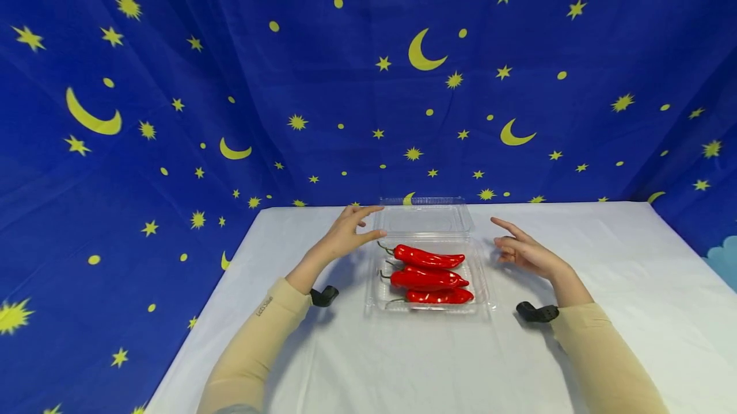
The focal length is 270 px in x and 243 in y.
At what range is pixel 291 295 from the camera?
40.5 cm

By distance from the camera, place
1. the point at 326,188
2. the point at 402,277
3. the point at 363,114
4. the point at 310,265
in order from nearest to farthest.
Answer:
the point at 310,265 → the point at 402,277 → the point at 363,114 → the point at 326,188

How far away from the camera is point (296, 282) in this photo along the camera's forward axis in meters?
0.41

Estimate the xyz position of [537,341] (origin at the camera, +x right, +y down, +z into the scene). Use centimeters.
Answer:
(27.9, 25.0, 45.6)

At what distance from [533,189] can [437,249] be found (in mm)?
306

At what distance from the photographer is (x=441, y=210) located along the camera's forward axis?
714 millimetres

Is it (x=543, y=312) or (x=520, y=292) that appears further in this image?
(x=520, y=292)

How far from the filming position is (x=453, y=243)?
2.003ft

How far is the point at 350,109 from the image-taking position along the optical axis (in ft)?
1.81

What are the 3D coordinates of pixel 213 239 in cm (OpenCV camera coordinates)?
(-33.4, 7.6, 57.7)

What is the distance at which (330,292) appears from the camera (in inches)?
18.12

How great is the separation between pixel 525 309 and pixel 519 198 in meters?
0.34

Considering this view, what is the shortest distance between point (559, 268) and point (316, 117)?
54.2 cm

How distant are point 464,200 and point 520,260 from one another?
232 mm

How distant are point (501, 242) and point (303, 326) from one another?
0.41 metres

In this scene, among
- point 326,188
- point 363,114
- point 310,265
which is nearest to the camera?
point 310,265

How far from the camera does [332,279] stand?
0.58 m

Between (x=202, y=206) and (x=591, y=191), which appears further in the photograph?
(x=591, y=191)

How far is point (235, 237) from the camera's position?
674 millimetres

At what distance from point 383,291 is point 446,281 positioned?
13.8 centimetres

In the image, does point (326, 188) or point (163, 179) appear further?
point (326, 188)

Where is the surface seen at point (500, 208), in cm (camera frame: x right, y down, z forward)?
(33.8, 0.5, 70.9)

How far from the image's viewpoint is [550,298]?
0.52m
